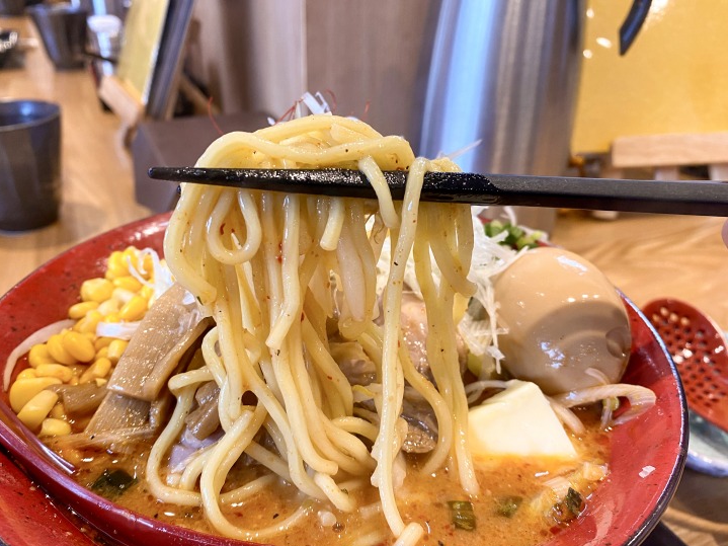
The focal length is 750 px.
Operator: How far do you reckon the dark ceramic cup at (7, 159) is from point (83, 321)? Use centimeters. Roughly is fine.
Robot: roughly 14 cm
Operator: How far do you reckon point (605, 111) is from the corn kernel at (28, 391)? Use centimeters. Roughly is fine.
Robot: roughly 31 cm
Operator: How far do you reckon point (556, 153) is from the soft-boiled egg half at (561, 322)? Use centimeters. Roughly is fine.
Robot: roughly 15 cm
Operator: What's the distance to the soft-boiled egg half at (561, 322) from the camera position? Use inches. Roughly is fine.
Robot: roughly 9 in
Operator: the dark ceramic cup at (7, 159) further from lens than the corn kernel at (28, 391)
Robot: yes
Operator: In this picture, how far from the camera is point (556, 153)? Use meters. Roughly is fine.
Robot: roughly 0.36 m
